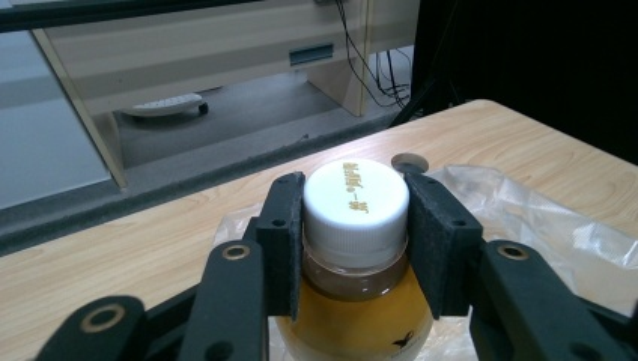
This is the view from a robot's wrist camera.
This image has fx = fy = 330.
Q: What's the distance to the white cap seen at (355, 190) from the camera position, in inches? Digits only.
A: 3.4
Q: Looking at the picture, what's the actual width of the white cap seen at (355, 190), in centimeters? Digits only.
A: 2.5
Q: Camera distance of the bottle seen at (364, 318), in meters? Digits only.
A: 0.081
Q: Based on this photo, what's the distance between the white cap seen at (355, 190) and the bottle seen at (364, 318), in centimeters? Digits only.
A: 3.2
